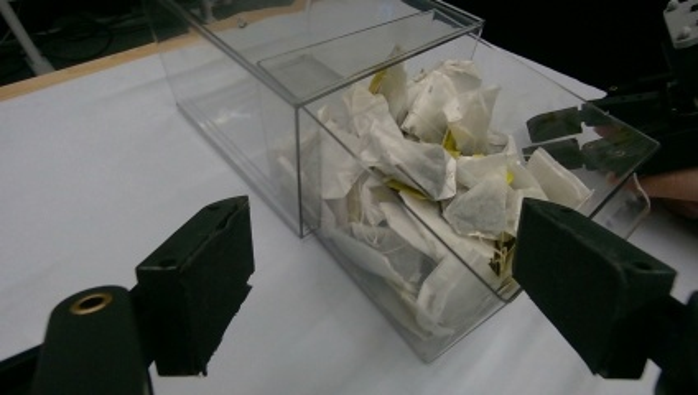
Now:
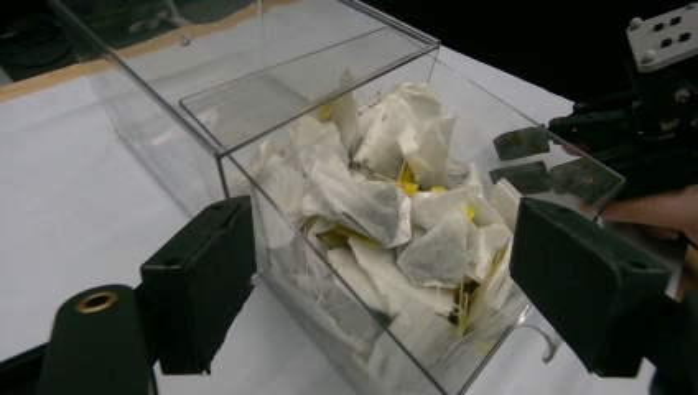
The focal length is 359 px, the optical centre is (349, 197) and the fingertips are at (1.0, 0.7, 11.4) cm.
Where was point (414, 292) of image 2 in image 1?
[458, 240]
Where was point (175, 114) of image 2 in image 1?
[254, 73]
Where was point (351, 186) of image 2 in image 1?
[405, 144]
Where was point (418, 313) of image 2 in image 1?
[462, 258]
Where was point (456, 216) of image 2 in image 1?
[497, 178]
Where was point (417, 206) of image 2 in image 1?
[461, 167]
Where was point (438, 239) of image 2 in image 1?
[481, 195]
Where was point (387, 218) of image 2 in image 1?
[436, 173]
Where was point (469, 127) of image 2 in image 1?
[506, 108]
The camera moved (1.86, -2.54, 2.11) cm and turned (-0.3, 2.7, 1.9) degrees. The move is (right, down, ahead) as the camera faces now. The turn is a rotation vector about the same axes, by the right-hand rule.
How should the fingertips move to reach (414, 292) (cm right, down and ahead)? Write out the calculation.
Same point in image 1: (458, 240)
Lens distortion: small
Without the rotation = (458, 240) rotated by (0.3, -2.7, -1.9) degrees = (441, 234)
Disparity in y = 234 - 292 = -58 px
Pixels from centre = 234 - 197 = 37 px
Depth = (focal length * move down - pixels from centre * move ahead) / disparity = (359 * (-2.54) - 37 * 2.11) / (-58) = (-911.86 - 78.07) / (-58) = -989.93 / (-58) = 17.1 cm
Right of the camera = (x - centre x) * depth / focal length = (414 - 349) * 17.1 / 359 = 3.1 cm
Down from the camera = (y - centre y) * depth / focal length = (292 - 197) * 17.1 / 359 = 4.5 cm
From the fingertips = (right, down, depth) - fingertips = (3.1, 4.5, 17.1) - (1.0, 0.7, 11.4) = (2.1, 3.8, 5.7) cm
Would the fingertips close on that exact spot? no
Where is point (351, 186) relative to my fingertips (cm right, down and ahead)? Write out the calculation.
Same point in image 1: (405, 144)
Lens distortion: small
Without the rotation = (405, 144) rotated by (0.3, -2.7, -1.9) degrees = (386, 141)
Disparity in y = 141 - 186 = -45 px
Pixels from centre = 141 - 197 = -56 px
Depth = (focal length * move down - pixels from centre * move ahead) / disparity = (359 * (-2.54) - (-56) * 2.11) / (-45) = (-911.86 - (-118.16)) / (-45) = -793.7 / (-45) = 17.6 cm
Right of the camera = (x - centre x) * depth / focal length = (351 - 349) * 17.6 / 359 = 0.1 cm
Down from the camera = (y - centre y) * depth / focal length = (186 - 197) * 17.6 / 359 = -0.5 cm
From the fingertips = (right, down, depth) - fingertips = (0.1, -0.5, 17.6) - (1.0, 0.7, 11.4) = (-0.9, -1.2, 6.2) cm
Would the fingertips close on that exact spot? no
